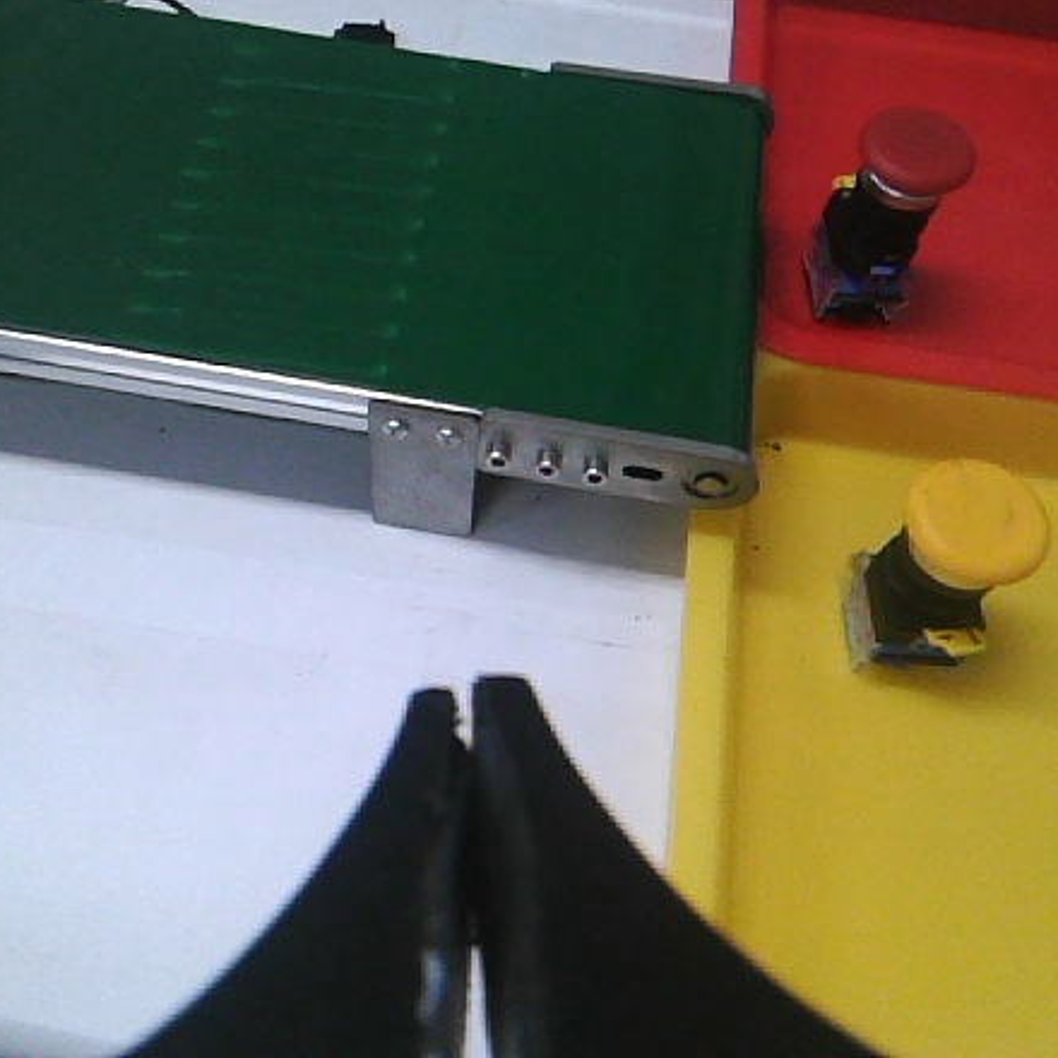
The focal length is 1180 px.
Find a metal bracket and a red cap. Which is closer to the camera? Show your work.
Metal bracket: pixel (421, 443), depth ~ 35.3 cm
Red cap: pixel (917, 150), depth ~ 39.1 cm
Depths: 35.3 < 39.1
Closer: metal bracket
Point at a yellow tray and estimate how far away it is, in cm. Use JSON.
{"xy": [977, 859], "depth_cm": 34.3}
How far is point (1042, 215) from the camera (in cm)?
48.6
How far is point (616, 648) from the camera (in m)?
0.378
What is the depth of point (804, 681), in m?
0.372
